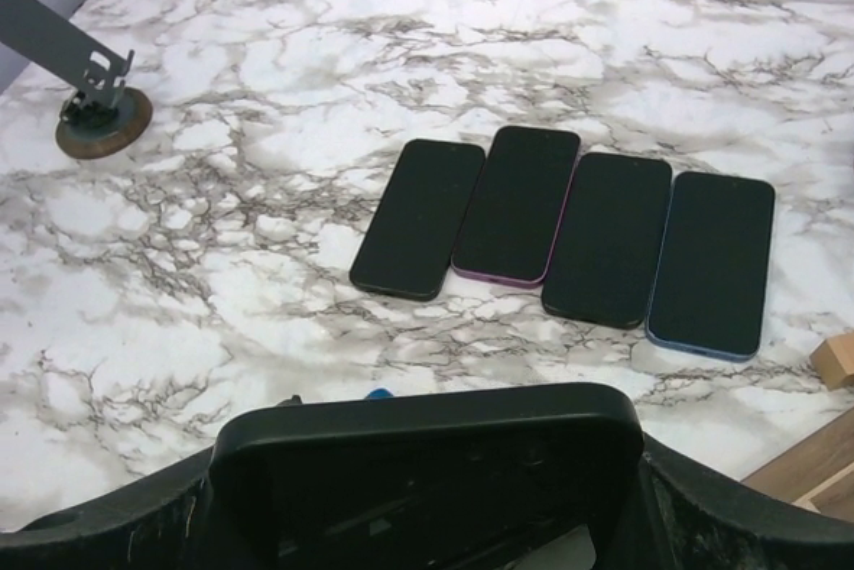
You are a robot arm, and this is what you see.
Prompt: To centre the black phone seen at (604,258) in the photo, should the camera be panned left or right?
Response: right

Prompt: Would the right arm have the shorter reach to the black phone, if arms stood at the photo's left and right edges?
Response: yes

